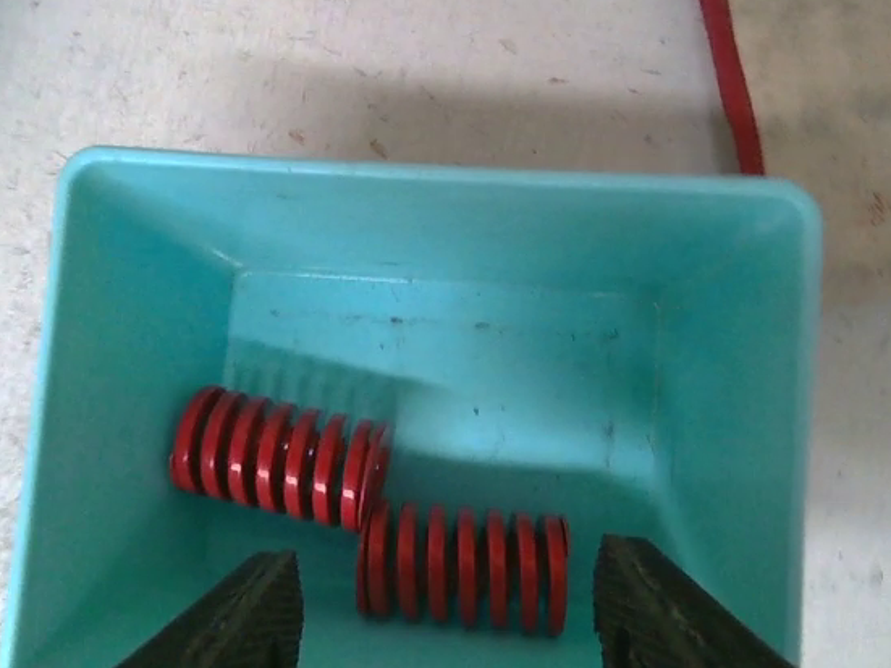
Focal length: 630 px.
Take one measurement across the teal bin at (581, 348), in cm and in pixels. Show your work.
Real size: about 14.2 cm
Edge pixels: (31, 438), (803, 475)
Size in pixels = sqrt((803 - 31)^2 + (475 - 438)^2) = 773 px
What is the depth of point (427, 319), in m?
0.184
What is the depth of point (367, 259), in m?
0.170
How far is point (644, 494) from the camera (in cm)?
17.6
